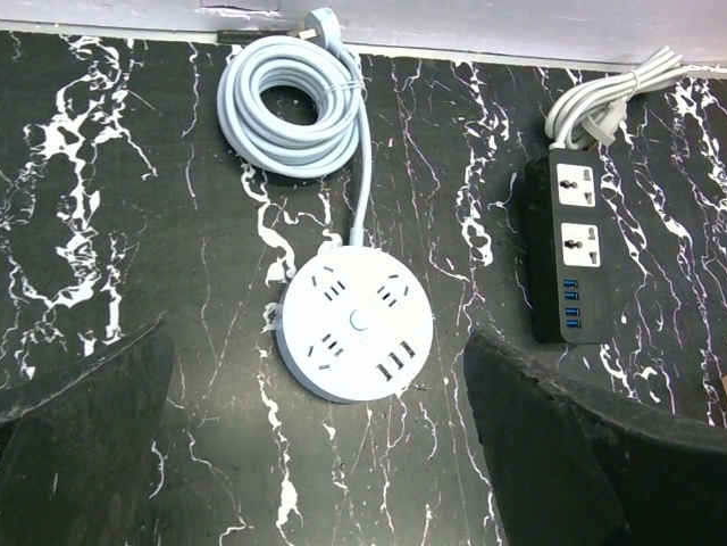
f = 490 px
As the image shows it, is the black power strip left or right of the round white socket?
right
Using the black power strip as the anchor, which vertical direction in the image is the round white socket? Answer up or down.
down
Would the fingertips stop short of the round white socket with the gripper advancing 20 cm? Answer yes or no.
No
